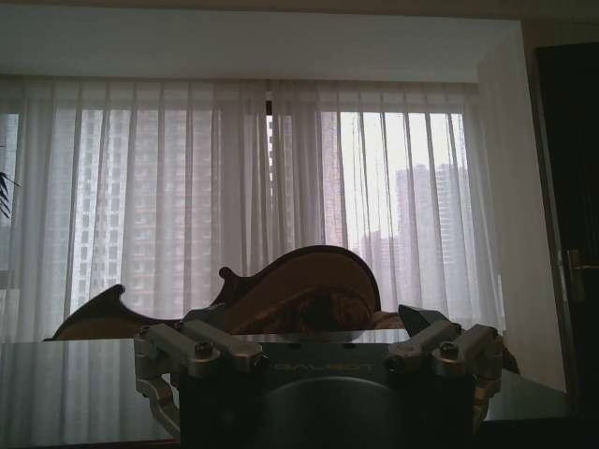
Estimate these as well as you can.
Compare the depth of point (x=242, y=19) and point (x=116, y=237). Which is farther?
Point (x=116, y=237).

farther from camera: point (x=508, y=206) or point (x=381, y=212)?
Point (x=381, y=212).

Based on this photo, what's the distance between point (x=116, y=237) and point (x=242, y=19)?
Around 157 cm.

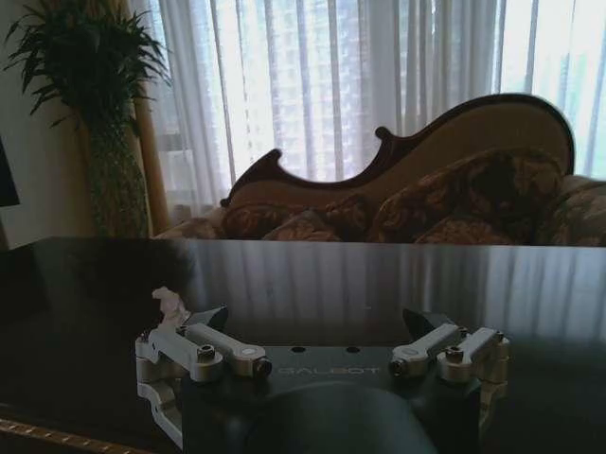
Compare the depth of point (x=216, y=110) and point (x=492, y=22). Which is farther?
Point (x=216, y=110).

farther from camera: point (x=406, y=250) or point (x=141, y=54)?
Point (x=141, y=54).

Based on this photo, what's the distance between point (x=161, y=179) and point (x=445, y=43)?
Around 209 cm.

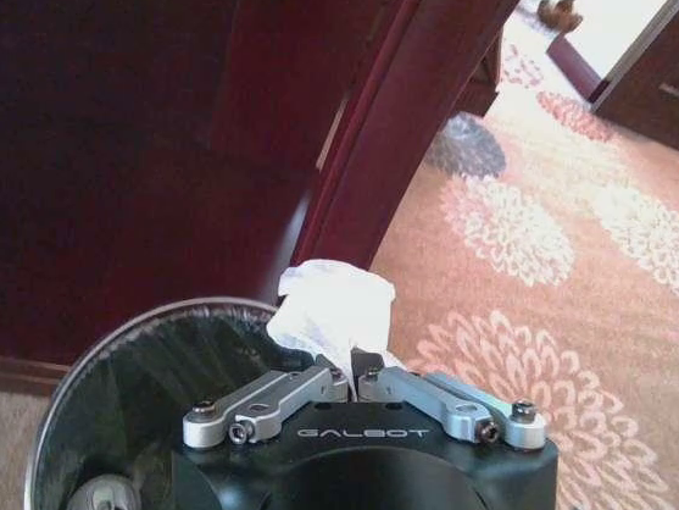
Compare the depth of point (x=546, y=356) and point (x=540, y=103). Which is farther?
Point (x=540, y=103).

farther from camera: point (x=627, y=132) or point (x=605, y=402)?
Point (x=627, y=132).

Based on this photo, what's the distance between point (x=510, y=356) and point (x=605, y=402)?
Around 17 cm.

